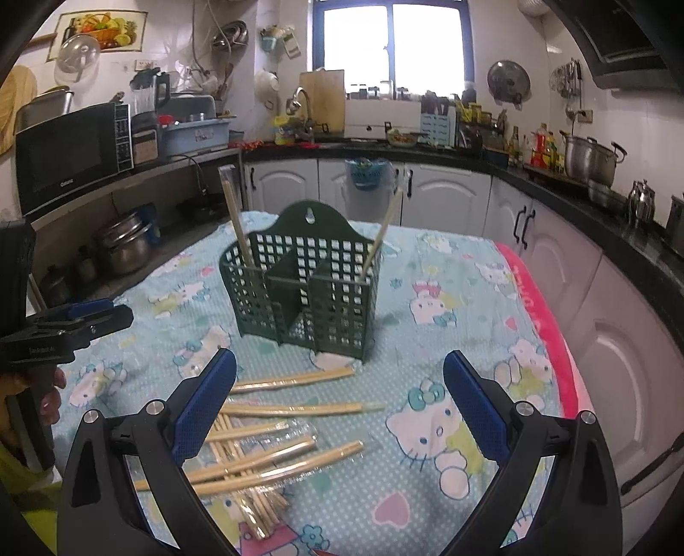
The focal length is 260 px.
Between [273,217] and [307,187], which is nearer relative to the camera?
[273,217]

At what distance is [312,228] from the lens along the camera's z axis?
0.305 m

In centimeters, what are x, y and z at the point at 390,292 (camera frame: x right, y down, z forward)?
(8.1, 1.9, 41.2)

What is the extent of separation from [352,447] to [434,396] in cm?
10.3

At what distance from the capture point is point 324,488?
0.166 meters

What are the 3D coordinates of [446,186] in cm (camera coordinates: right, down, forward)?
(47.6, -42.0, 104.9)

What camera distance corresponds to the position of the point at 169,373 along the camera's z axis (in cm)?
26.1

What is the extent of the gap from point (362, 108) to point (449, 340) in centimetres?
164.1

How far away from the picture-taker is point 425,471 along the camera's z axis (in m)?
0.173

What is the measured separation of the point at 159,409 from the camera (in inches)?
2.41

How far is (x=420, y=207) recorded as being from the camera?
1.136 metres

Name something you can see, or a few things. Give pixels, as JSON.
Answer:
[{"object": "microwave", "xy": [70, 150]}, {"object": "dark green lattice utensil holder", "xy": [305, 291]}]

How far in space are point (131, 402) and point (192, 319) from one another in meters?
0.163

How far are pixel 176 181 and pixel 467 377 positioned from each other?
1.607 metres

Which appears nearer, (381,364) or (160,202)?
(381,364)

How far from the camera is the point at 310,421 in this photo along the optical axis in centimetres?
22.6

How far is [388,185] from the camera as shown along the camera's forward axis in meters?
1.125

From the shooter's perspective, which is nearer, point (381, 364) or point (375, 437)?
point (375, 437)
